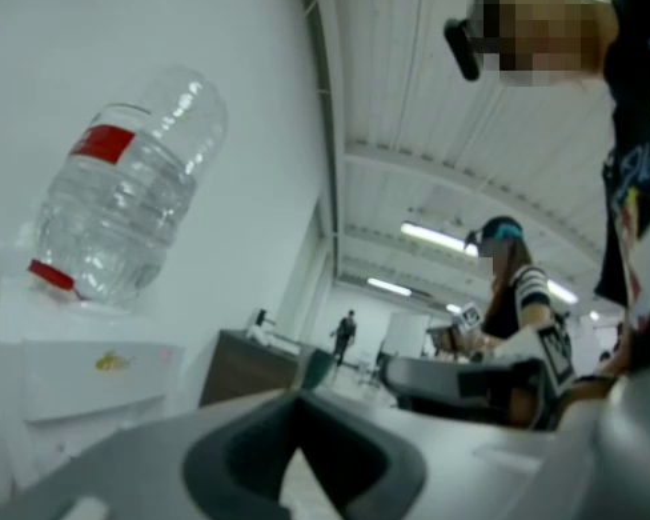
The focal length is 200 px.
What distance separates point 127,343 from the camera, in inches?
6.8 in.
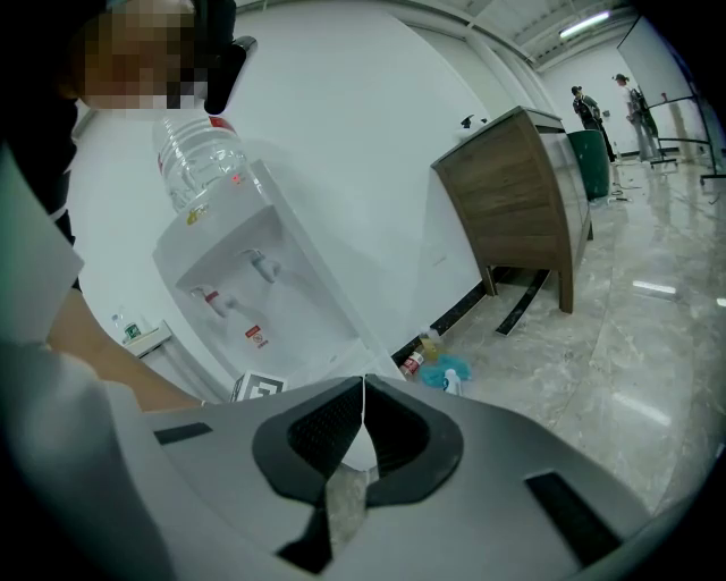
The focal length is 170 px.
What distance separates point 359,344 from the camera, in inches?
12.7 in.
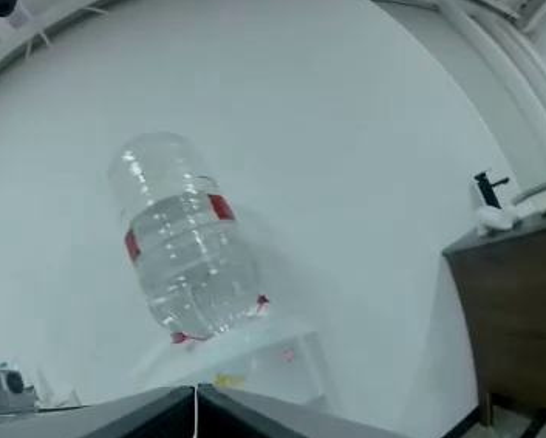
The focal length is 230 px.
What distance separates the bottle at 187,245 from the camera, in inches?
14.9 in.
